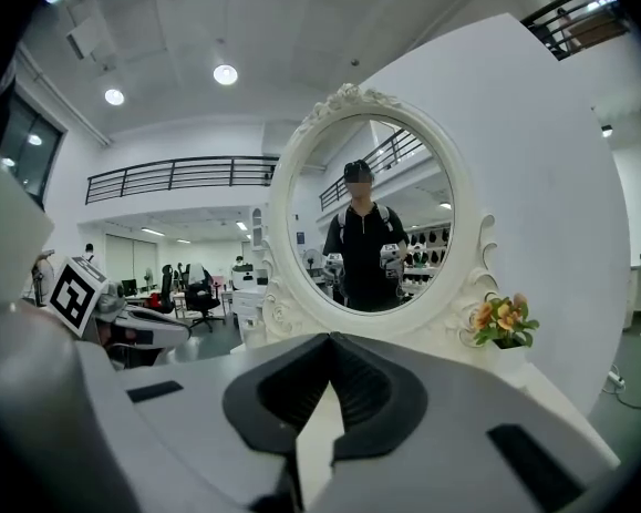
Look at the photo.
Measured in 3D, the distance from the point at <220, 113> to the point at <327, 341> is 542.1 cm.
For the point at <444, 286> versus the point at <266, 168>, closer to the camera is the point at <444, 286>.
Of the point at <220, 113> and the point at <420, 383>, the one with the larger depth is the point at <220, 113>.
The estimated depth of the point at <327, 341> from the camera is 9.9 cm.
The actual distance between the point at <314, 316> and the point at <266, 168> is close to 428.3 cm.
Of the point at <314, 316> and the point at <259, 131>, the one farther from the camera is the point at <259, 131>.
